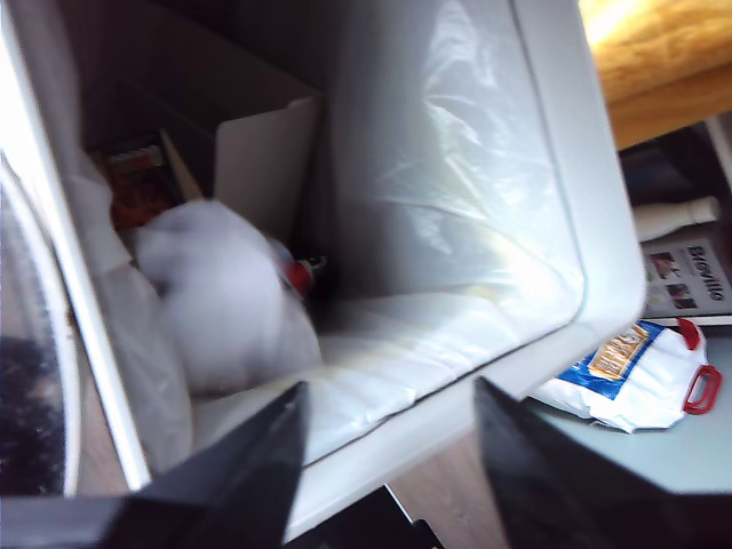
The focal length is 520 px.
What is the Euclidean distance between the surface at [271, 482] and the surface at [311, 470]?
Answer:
0.058 meters
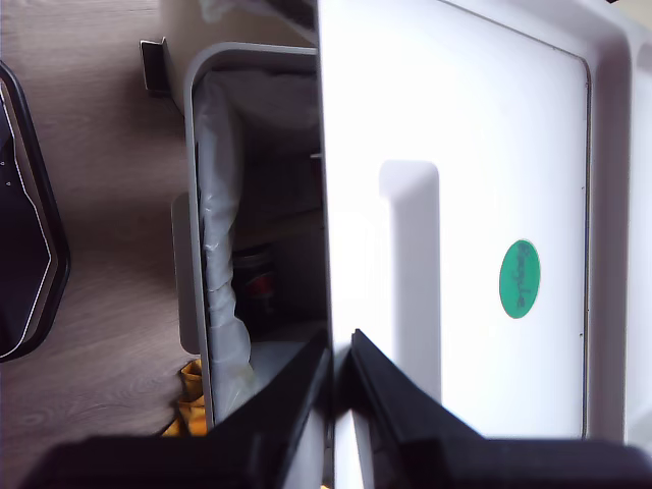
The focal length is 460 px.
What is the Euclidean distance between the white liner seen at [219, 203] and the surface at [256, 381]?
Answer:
0.109 meters
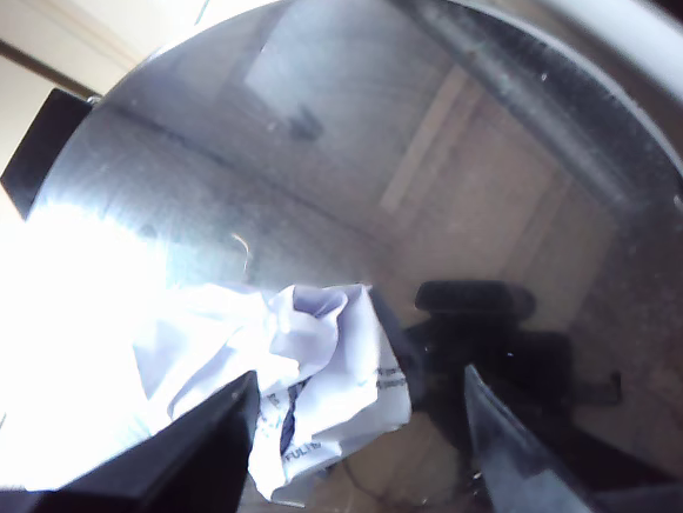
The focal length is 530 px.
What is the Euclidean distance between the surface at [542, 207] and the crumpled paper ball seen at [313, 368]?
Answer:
0.098 meters
